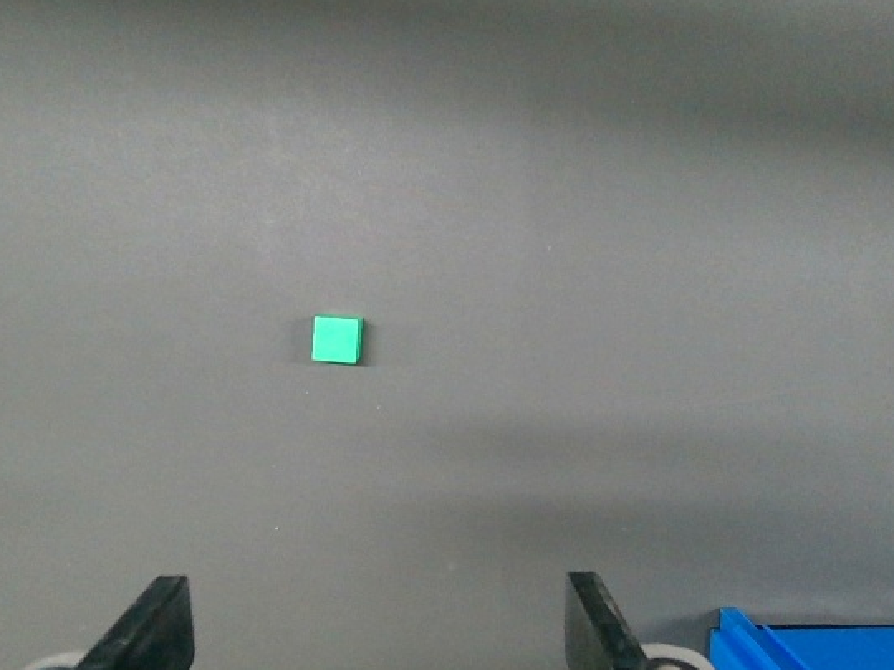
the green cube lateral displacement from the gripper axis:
left 5.9 centimetres
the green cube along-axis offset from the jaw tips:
37.2 centimetres
